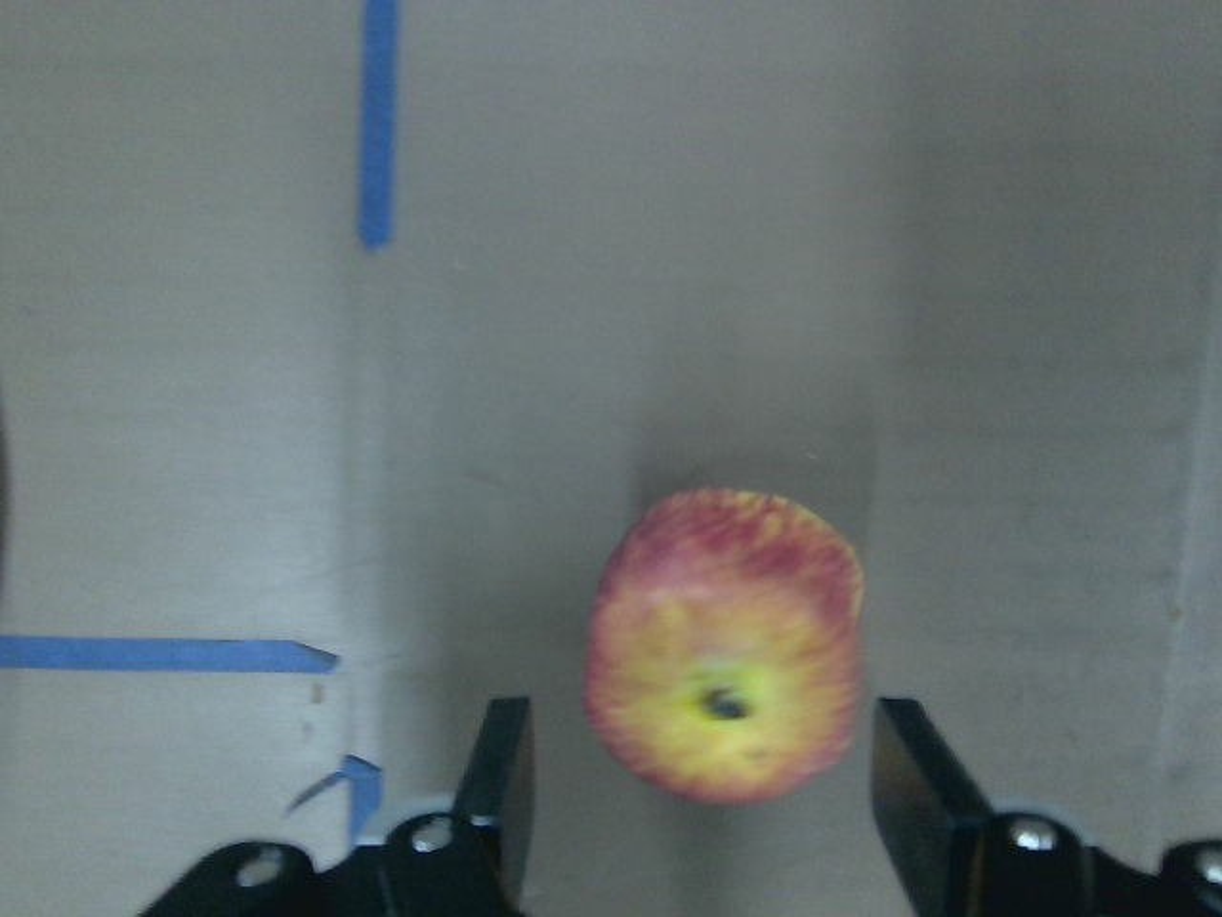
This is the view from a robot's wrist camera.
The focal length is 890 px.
For a two-finger grasp, how wide is the apple? (in metres) Leave out the unit. -> 0.052
What's the camera's distance to the apple? (in metres) Leave out the unit. -> 0.163
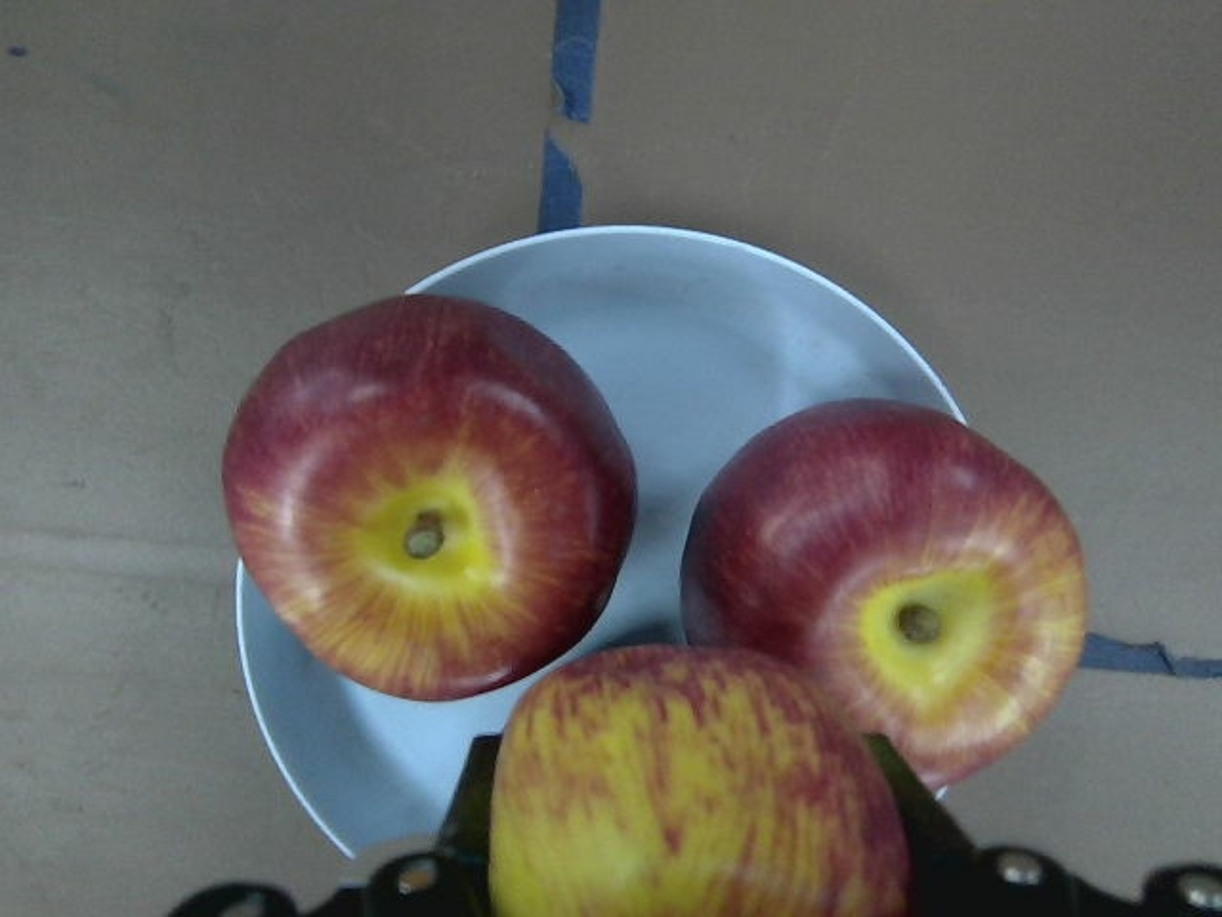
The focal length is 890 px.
What's the camera's distance to the apple at (430, 476)? (in metres) Leave out the unit. -> 0.151
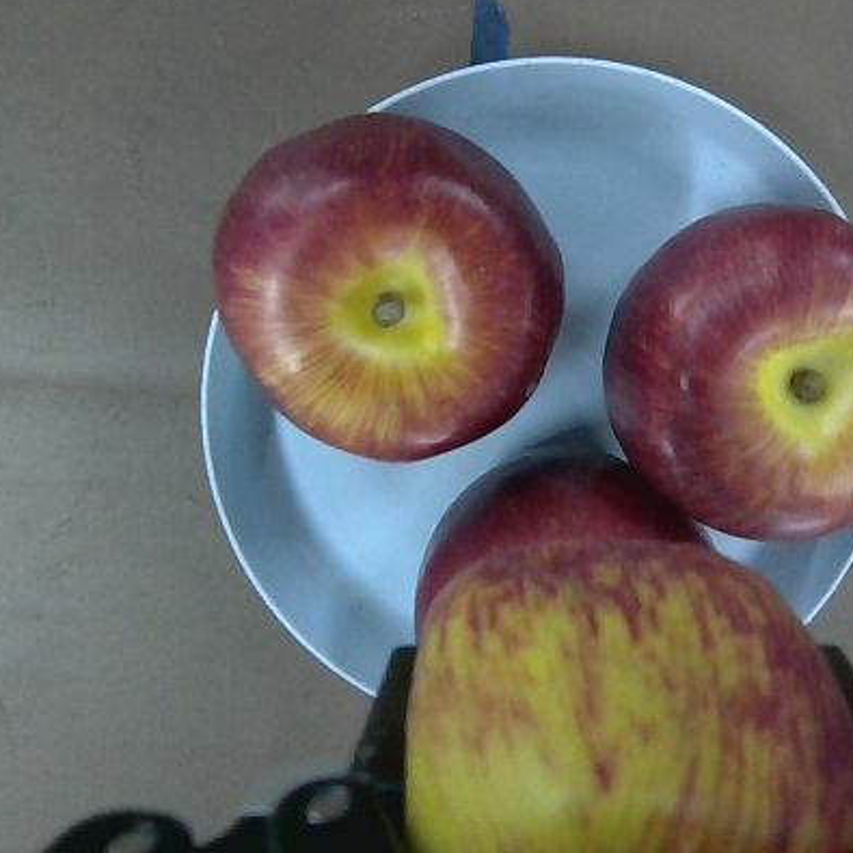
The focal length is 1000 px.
What's the camera's distance to the apple at (387, 260)? (in metres) Leave out the unit. -> 0.204
